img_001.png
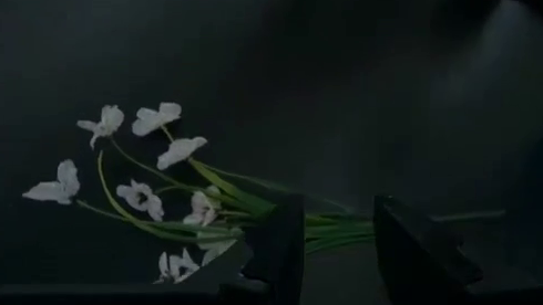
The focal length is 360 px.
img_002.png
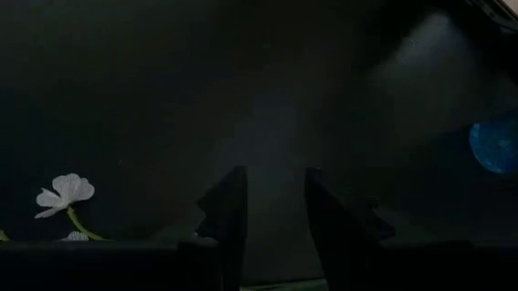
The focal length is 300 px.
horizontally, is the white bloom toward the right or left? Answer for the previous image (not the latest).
left
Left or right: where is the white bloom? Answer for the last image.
left
